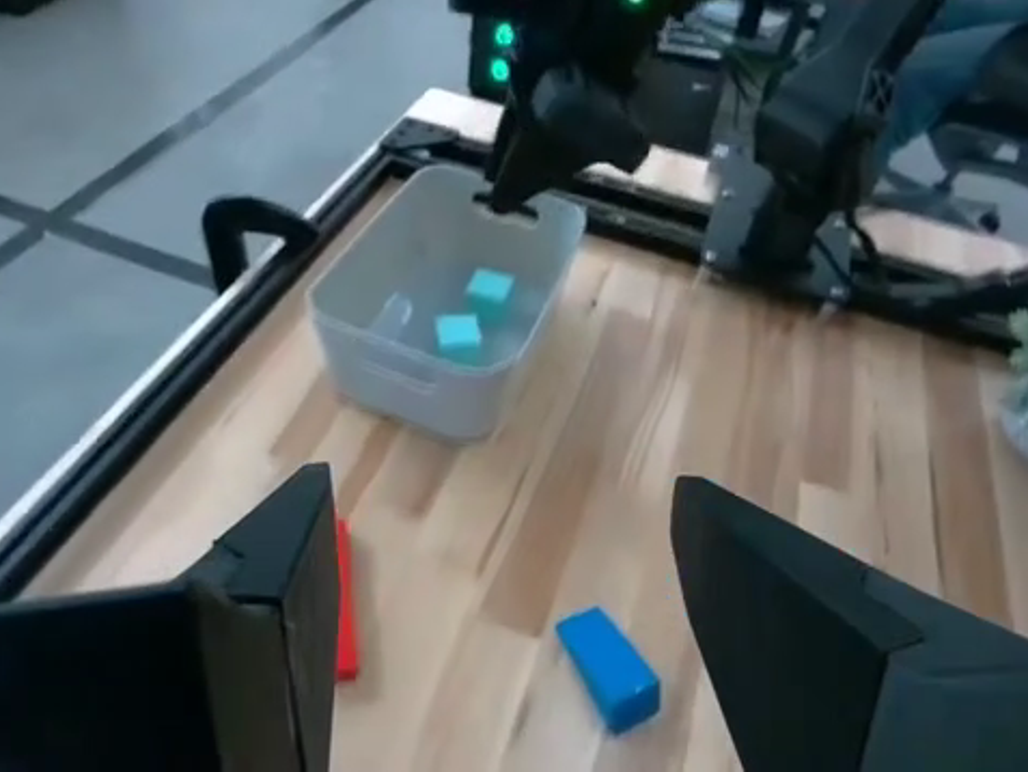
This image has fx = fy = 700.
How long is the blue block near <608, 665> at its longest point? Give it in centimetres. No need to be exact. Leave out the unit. 6
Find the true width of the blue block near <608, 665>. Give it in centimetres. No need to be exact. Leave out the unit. 3
